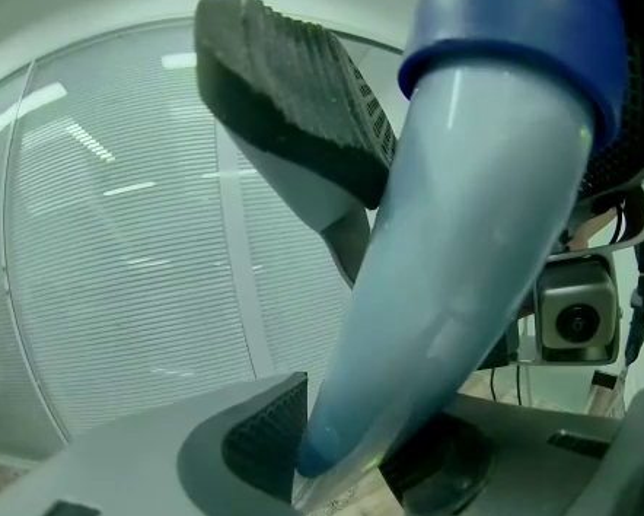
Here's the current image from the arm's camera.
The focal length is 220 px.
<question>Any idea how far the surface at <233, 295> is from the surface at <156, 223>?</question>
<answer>0.453 m</answer>
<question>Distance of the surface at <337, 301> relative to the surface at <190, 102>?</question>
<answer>1.199 m</answer>
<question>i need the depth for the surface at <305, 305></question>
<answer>1.020 m</answer>
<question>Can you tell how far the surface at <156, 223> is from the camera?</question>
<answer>0.807 m</answer>
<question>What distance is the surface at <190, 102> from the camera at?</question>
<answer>0.830 m</answer>
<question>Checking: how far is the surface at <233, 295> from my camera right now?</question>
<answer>0.910 m</answer>
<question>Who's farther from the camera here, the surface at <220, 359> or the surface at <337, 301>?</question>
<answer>the surface at <337, 301></answer>
